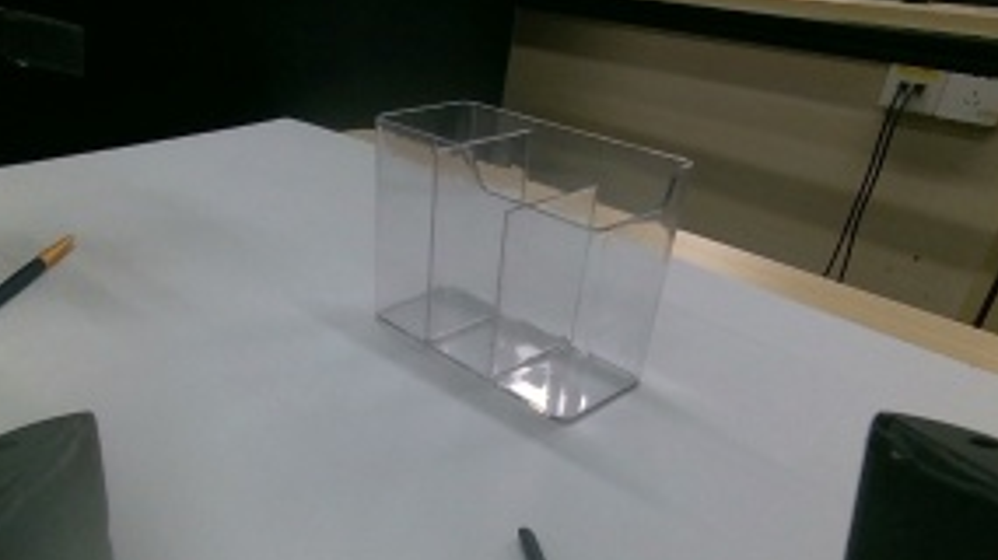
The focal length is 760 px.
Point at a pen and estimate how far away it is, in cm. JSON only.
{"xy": [54, 257], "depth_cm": 43.4}
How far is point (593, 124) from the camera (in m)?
1.673
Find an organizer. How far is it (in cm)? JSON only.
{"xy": [579, 239], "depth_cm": 27.3}
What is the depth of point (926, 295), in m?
1.352
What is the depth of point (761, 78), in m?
1.400
